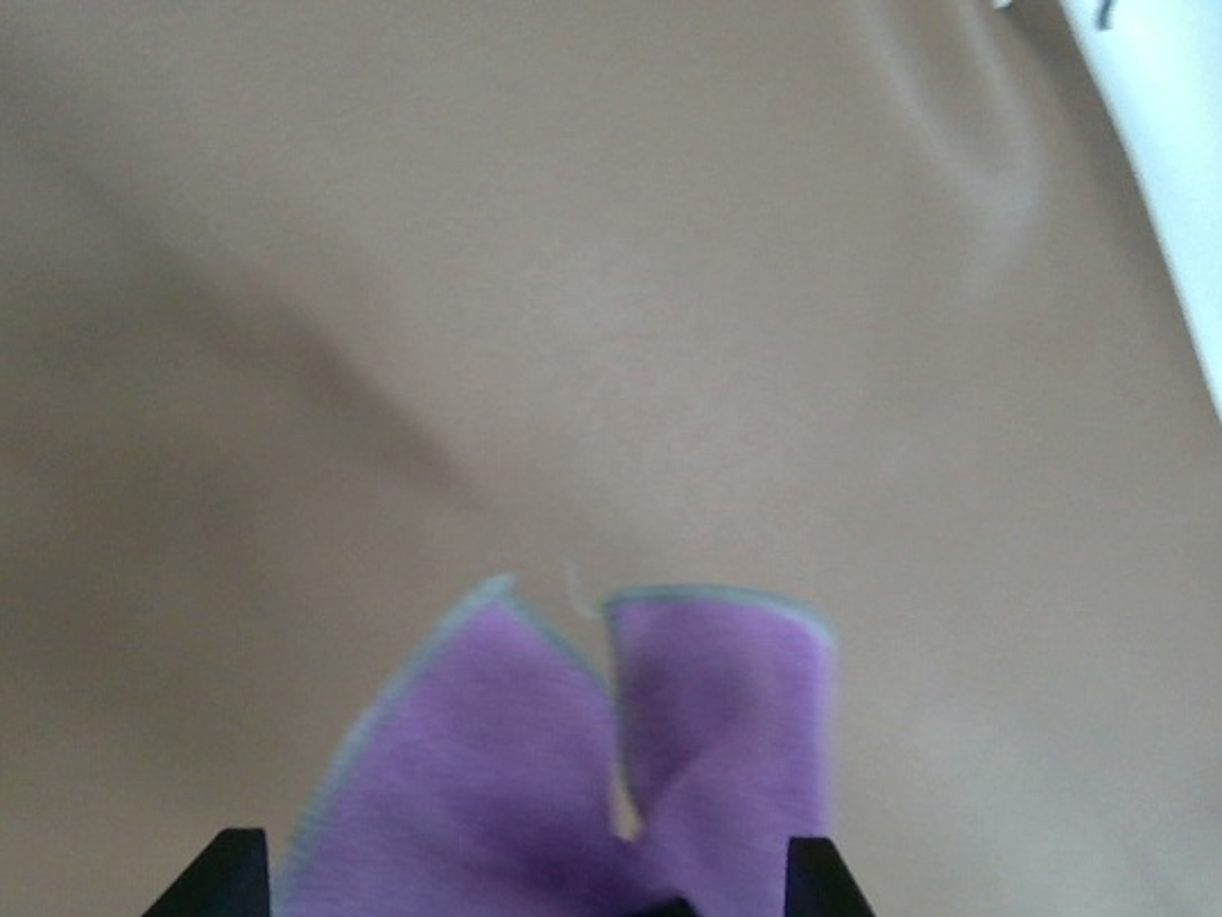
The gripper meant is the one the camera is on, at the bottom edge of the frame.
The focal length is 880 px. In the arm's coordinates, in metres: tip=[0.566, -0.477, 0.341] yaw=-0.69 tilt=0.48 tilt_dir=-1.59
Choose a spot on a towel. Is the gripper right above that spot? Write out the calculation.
Towel: pixel (510, 791)
Where the gripper would land: (447, 657)
Offset right in the picture ≈ 0.008 m
Offset up in the picture ≈ -0.024 m
Picture right, in the arm's axes = (cos(yaw), sin(yaw)) = (cos(-0.69), sin(-0.69)) = (0.771, -0.637)
Picture up, in the arm's axes = (-sin(yaw), cos(yaw)) = (0.637, 0.771)
Move = offset right × picture right + offset up × picture up = 0.008 × (0.771, -0.637) + (-0.024) × (0.637, 0.771) = (-0.009, -0.024) m
Goal = tip + move = (0.566, -0.477) + (-0.009, -0.024) = (0.557, -0.501) m
Distance to move = √((-0.009)² + (-0.024)²) = 0.026 m
Lined up (within 0.02 m)? 0.026 ≥ 0.02, so no
